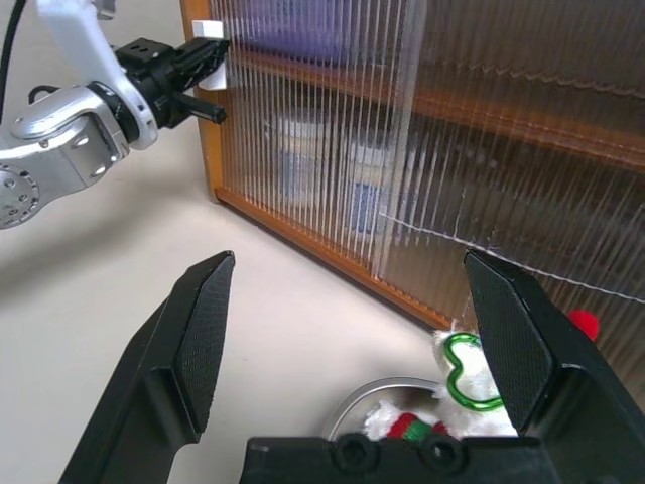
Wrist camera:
the spot at pixel (351, 101) or the spot at pixel (570, 174) in front: The spot at pixel (570, 174).
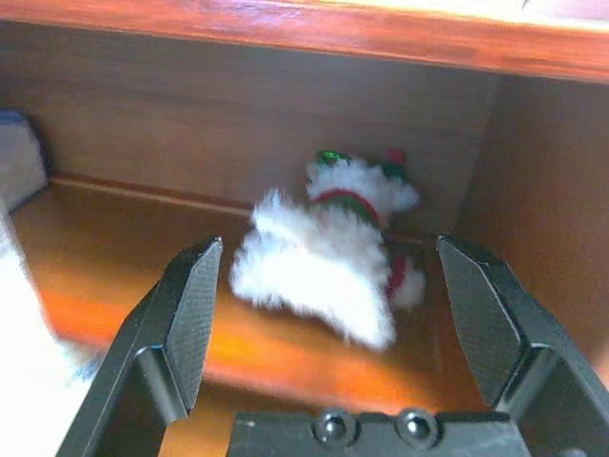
the spot at pixel (259, 306) or the spot at pixel (315, 443) in front: The spot at pixel (315, 443).
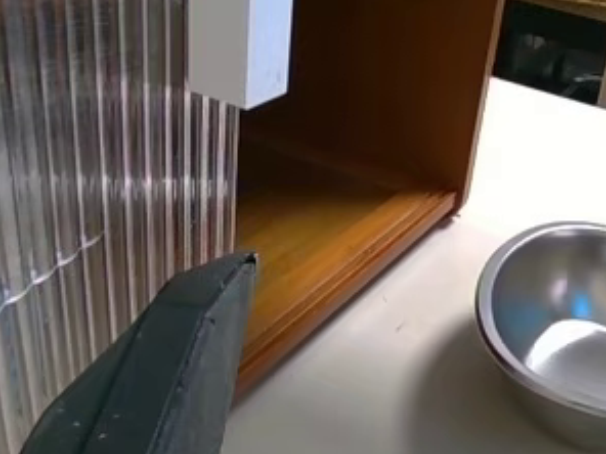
the spot at pixel (183, 250) or the spot at pixel (209, 299) in front: The spot at pixel (209, 299).
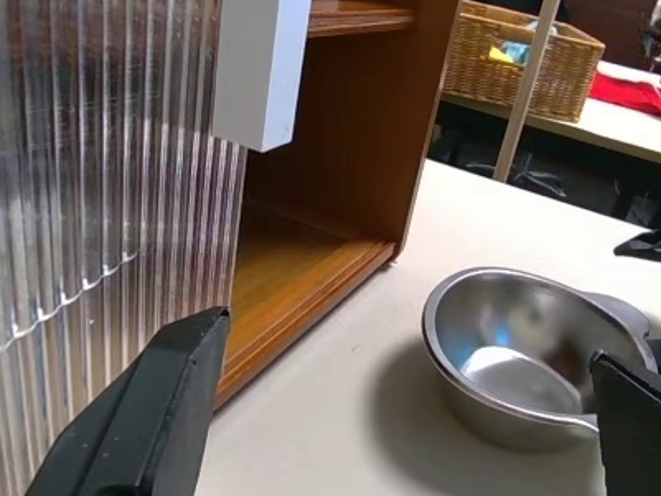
the spot at pixel (259, 394) or the spot at pixel (426, 104) in front: The spot at pixel (259, 394).
